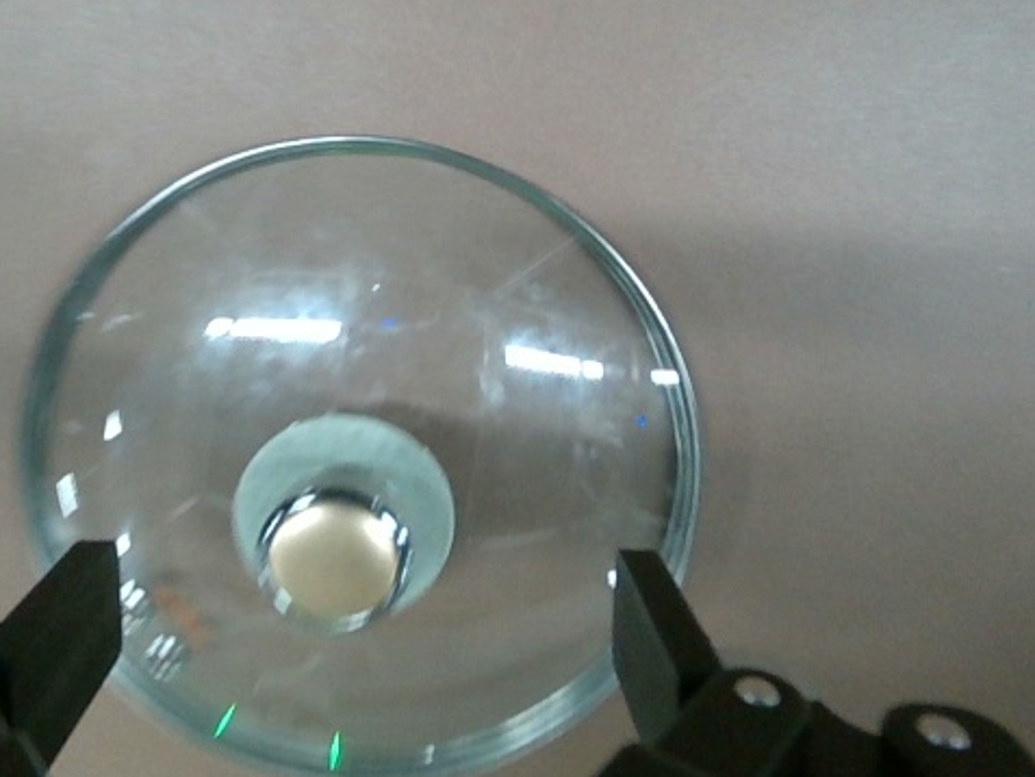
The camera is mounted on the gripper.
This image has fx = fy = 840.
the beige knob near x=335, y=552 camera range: 24.5 centimetres
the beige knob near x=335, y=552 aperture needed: 4.1 centimetres
